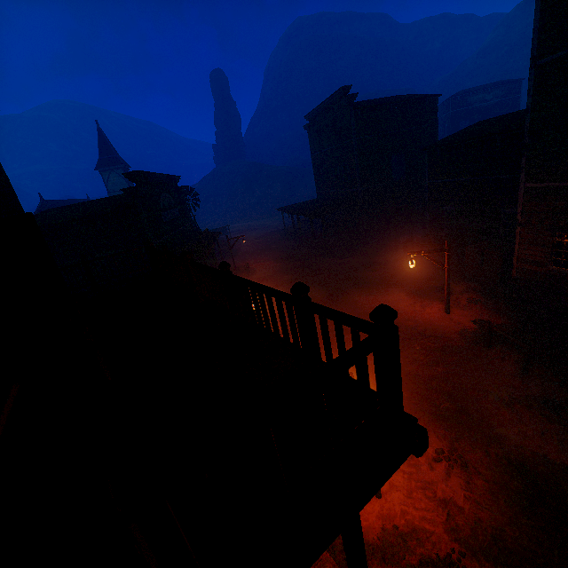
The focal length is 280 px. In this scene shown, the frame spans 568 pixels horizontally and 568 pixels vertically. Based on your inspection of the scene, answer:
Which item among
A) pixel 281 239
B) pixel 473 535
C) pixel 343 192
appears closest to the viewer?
pixel 473 535

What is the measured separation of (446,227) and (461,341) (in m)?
11.3

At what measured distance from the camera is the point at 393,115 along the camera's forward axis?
23484 mm

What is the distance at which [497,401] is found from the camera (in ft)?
26.7

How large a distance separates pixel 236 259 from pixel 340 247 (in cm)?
1179

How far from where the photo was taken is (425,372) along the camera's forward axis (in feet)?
32.0

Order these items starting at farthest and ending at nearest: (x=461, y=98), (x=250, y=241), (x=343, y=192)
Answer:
1. (x=461, y=98)
2. (x=250, y=241)
3. (x=343, y=192)

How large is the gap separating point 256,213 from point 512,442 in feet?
211

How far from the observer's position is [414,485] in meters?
6.47

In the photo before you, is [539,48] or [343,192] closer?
[539,48]

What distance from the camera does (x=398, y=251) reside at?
2273cm

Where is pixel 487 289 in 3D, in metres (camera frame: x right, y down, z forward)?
(9.79, 0.28, 13.66)

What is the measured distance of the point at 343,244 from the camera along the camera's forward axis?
2559 cm

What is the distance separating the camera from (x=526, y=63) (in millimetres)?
63188

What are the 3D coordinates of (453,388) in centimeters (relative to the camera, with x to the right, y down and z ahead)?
(531, 326, 887)

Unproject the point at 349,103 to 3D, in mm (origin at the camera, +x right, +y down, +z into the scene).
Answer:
(5161, -14289, 22469)

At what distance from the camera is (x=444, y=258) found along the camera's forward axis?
17375mm

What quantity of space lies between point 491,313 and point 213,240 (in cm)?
1790

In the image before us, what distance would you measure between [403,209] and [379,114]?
27.0 feet

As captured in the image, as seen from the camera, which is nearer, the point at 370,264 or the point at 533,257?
the point at 533,257

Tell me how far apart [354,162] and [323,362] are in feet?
80.2

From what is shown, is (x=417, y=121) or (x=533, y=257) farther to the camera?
(x=417, y=121)

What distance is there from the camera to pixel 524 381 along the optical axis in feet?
28.2
